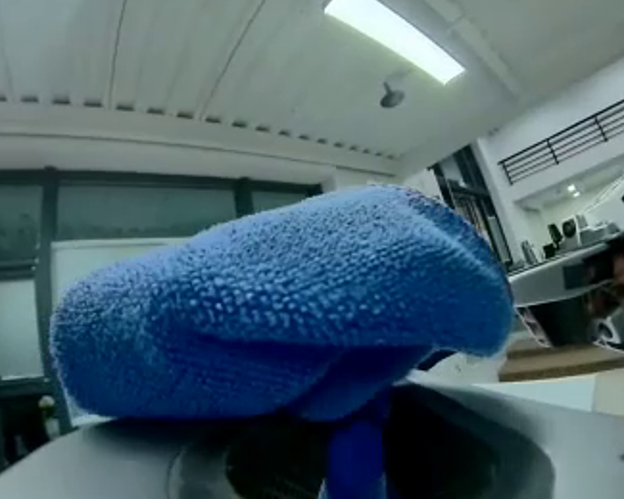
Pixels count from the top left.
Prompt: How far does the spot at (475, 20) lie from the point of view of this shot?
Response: around 1.61 m

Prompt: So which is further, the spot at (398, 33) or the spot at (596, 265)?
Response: the spot at (398, 33)

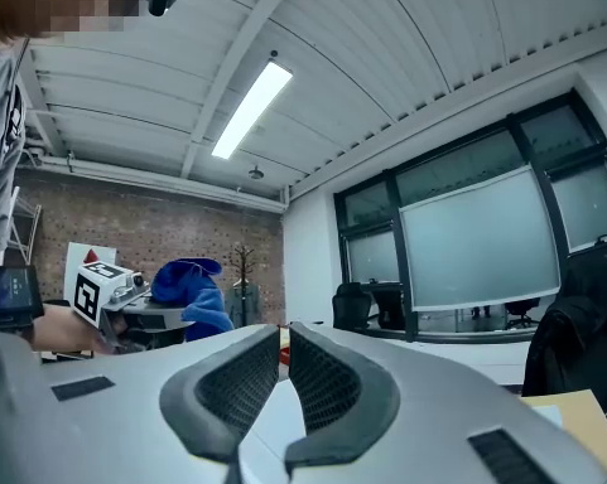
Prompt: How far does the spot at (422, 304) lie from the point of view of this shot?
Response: around 2.11 m

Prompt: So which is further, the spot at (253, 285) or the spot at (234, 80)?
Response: the spot at (253, 285)

